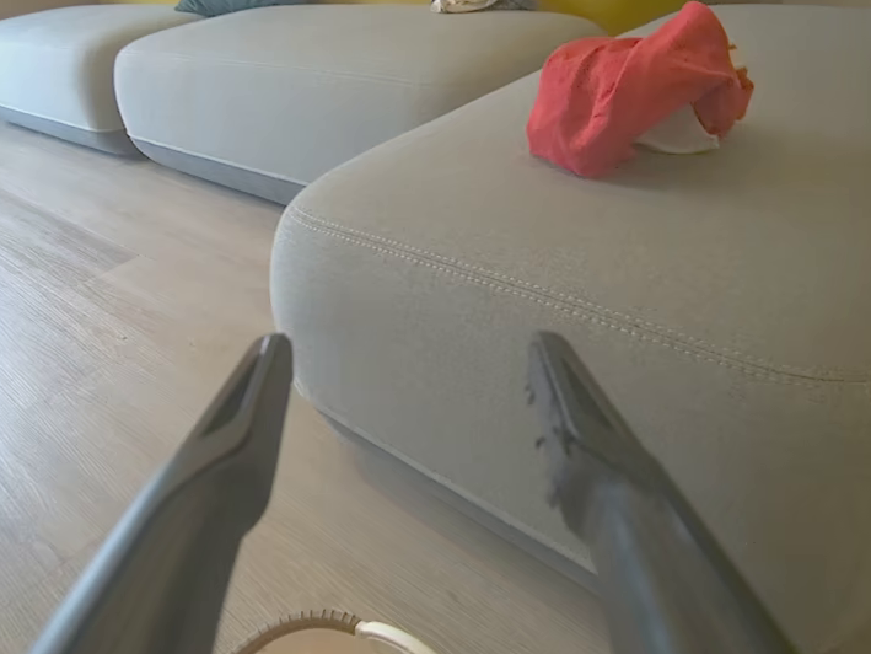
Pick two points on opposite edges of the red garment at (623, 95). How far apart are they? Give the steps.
Actual size ~ 16.0 cm
Opposite edges: (527, 128), (731, 60)
Apparent size = sqrt((731 - 527)**2 + (128 - 60)**2) = 215 px
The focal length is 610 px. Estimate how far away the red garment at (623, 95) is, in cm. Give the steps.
Depth = focal length * actual size / apparent size = 610 * 16.0 / 215 = 45.4 cm
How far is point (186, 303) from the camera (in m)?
1.069
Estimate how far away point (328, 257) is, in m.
0.548
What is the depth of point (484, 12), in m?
1.169
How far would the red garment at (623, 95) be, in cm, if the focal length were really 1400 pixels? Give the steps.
Depth = focal length * actual size / apparent size = 1400 * 16.0 / 215 = 104.2 cm
